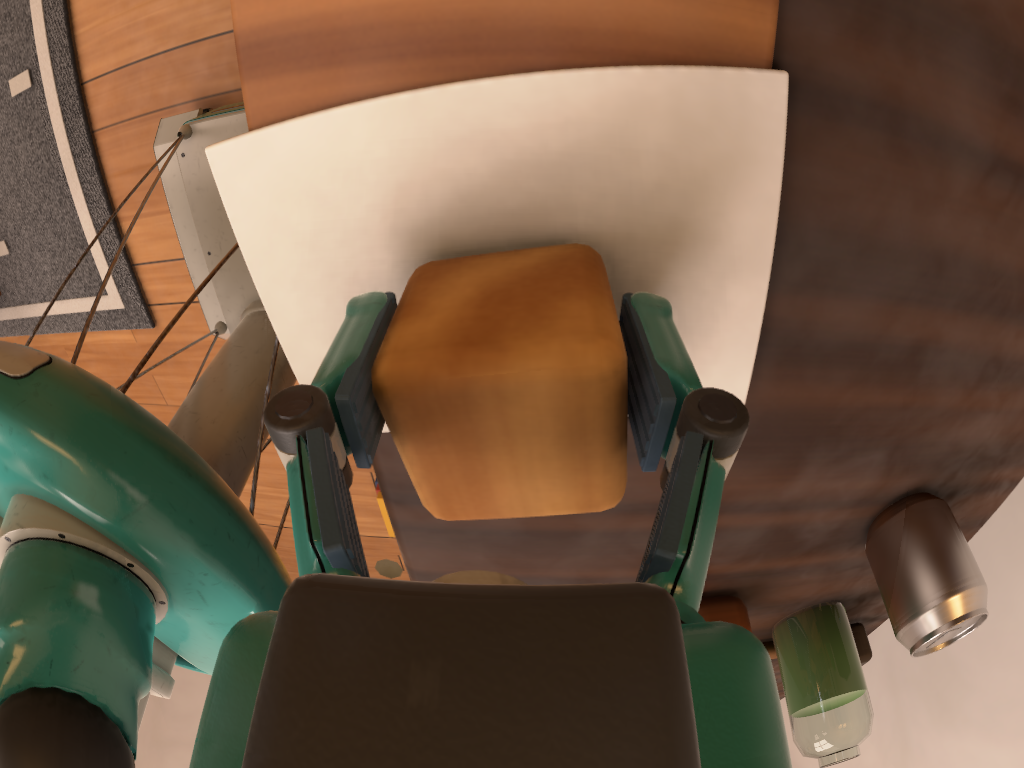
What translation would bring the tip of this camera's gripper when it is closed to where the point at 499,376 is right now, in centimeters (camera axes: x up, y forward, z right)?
(-0.8, -2.8, -0.2)

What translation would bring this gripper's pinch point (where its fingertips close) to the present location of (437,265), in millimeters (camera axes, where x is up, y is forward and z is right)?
(25, 9, -21)

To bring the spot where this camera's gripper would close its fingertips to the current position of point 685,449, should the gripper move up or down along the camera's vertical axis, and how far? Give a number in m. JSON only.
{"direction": "down", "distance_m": 0.022}

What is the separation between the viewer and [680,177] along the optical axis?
13.6 cm

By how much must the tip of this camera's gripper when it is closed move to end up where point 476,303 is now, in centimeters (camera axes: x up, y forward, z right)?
(1.1, -1.2, -0.8)

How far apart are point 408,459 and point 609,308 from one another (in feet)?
0.204

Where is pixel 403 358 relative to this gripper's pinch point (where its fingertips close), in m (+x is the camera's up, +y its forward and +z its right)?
(-0.004, -0.024, -0.023)

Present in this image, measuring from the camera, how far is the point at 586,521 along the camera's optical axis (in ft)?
0.878

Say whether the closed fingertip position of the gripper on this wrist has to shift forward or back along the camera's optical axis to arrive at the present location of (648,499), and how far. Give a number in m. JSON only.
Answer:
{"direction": "forward", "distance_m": 0.118}

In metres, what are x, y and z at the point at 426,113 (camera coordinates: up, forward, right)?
(0.075, 0.127, -0.024)

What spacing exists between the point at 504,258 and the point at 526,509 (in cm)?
7.0

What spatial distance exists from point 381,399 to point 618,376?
53 millimetres

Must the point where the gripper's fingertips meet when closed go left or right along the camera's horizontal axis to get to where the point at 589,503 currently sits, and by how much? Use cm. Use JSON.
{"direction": "right", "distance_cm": 2.2}

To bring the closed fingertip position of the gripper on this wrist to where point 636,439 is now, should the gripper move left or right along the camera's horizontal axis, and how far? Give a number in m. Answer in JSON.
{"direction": "right", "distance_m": 0.031}

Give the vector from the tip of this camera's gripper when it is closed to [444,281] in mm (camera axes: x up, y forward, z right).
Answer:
(19, 0, -17)

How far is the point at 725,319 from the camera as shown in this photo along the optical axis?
0.168 metres

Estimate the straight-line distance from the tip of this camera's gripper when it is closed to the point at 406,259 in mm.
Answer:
50

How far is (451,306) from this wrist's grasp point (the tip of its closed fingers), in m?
0.020

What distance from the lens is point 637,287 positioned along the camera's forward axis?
161 mm

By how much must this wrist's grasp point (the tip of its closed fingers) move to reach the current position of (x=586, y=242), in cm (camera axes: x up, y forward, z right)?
(3.4, 1.6, 2.4)
